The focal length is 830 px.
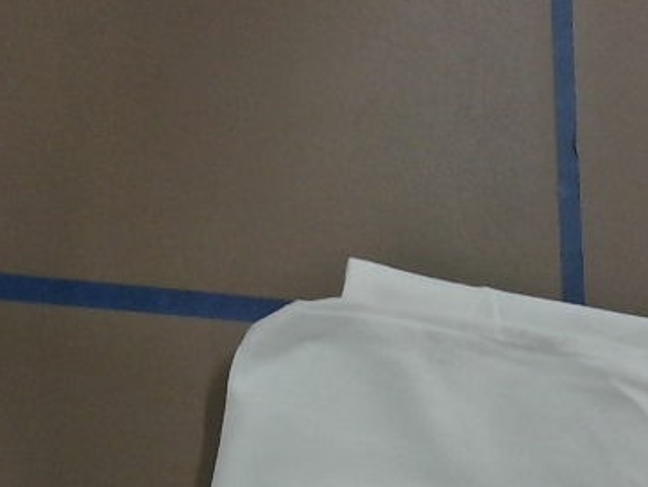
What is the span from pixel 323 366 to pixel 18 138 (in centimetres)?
14.0

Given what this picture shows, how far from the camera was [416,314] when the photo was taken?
0.30 metres

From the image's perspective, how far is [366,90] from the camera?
13.43 inches

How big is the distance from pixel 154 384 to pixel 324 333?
0.06 metres

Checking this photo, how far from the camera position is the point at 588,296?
33.4 cm

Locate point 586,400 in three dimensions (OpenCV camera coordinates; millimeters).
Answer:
(97, 59, 314)

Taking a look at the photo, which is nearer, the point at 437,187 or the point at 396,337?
the point at 396,337

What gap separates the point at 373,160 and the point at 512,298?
2.97 inches

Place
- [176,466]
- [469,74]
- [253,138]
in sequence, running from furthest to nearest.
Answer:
[469,74] → [253,138] → [176,466]

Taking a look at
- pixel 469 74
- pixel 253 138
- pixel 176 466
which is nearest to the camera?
pixel 176 466

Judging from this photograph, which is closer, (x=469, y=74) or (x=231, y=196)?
(x=231, y=196)

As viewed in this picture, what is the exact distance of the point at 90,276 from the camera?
0.29m

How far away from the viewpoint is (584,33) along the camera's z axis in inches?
14.62

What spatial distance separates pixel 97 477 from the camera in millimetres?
272

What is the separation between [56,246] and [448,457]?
0.16 metres

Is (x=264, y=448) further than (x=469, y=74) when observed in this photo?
No

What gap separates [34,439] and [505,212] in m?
0.20

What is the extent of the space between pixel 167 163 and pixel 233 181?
26mm

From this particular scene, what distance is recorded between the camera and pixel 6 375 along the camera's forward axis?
275mm

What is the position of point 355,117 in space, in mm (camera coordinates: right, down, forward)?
(12, -50, 336)

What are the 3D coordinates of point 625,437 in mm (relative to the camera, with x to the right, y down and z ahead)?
(112, 73, 315)

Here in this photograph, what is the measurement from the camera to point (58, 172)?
0.996ft

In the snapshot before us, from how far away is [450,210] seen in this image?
1.092 ft
